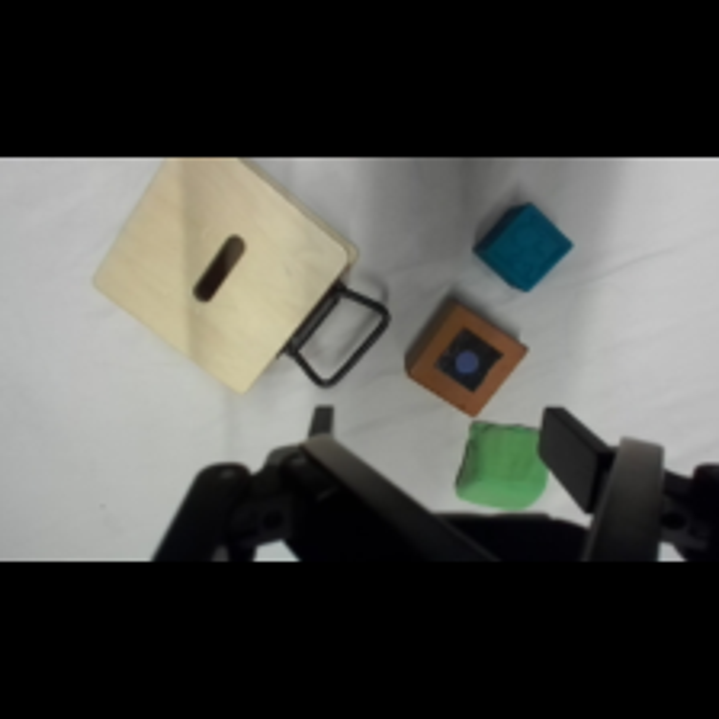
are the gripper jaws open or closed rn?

The gripper jaws are open.

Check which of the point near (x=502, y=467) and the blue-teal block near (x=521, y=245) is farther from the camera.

point near (x=502, y=467)

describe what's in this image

A gripper is over a white cloth surface holding a few colored blocks and a pale wooden box-like object with a slot on top and a black wire loop on its side.

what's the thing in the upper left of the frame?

Pale wooden box-like object with a slot

